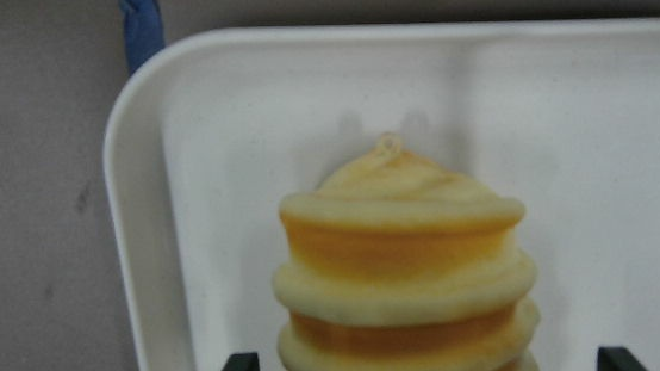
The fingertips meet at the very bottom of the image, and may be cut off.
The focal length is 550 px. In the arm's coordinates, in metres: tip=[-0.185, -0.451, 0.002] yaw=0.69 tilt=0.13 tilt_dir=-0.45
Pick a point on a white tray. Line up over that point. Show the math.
White tray: at (621, 127)
Where the gripper would land: (422, 350)
Gap right in the image ≈ 0.054 m
Gap up in the image ≈ 0.067 m
Image right, in the arm's axes = (cos(yaw), sin(yaw)) = (cos(0.69), sin(0.69)) = (0.771, 0.637)
Image up, in the arm's axes = (-sin(yaw), cos(yaw)) = (-0.637, 0.771)
Move = gap right * image right + gap up * image up = 0.054 * (0.771, 0.637) + 0.067 * (-0.637, 0.771) = (-0.001, 0.086) m
Goal = tip + move = (-0.185, -0.451) + (-0.001, 0.086) = (-0.186, -0.365) m
Length of the move = sqrt((-0.001)^2 + 0.086^2) = 0.086 m
Lined up to begin with (within 0.02 m)? 0.086 >= 0.02, so no
